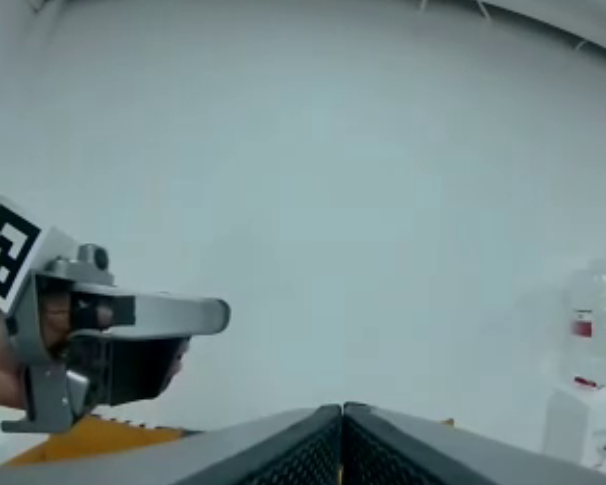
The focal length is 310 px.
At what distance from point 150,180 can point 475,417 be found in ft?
5.74

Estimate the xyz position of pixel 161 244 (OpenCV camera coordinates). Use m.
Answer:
(-0.598, 0.009, 1.296)

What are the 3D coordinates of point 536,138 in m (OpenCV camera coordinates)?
(1.108, -0.510, 1.224)

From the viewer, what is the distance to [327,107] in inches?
51.29

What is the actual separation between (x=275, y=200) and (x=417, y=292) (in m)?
0.69

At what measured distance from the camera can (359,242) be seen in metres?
1.24

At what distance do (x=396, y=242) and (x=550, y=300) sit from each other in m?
0.79

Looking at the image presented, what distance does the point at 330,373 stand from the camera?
1198 mm

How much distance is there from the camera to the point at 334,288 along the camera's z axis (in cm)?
122.9

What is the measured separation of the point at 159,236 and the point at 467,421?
1536 millimetres

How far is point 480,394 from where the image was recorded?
1139 mm

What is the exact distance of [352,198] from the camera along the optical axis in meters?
1.26

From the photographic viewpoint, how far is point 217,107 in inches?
52.70

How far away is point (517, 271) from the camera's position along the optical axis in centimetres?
117.7

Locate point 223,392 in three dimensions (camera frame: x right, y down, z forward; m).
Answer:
(-0.333, 0.610, 1.220)

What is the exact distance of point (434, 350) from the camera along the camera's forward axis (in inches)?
46.26

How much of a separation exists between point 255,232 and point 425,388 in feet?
3.12

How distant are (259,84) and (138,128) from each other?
591mm
